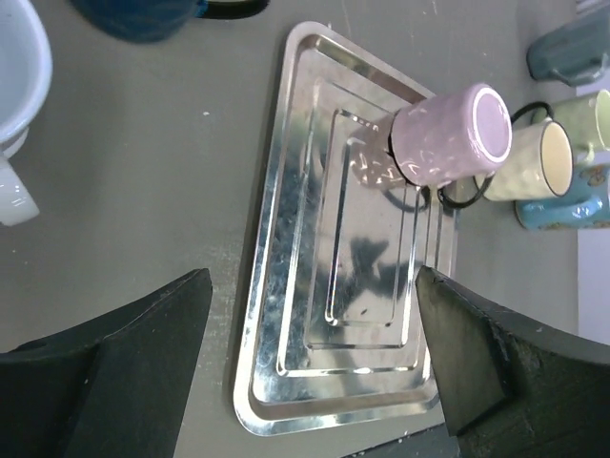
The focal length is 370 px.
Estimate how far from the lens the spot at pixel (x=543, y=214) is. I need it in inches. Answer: 19.4 in or so.
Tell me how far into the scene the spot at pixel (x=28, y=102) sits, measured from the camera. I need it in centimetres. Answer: Depth: 13.9 cm.
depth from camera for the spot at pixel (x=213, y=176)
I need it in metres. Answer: Maybe 0.279 m.
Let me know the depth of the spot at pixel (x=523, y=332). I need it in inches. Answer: It's about 3.2 in away.
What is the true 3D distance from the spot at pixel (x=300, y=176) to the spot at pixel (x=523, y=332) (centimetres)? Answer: Roughly 25.7 cm.
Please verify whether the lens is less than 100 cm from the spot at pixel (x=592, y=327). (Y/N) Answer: Y
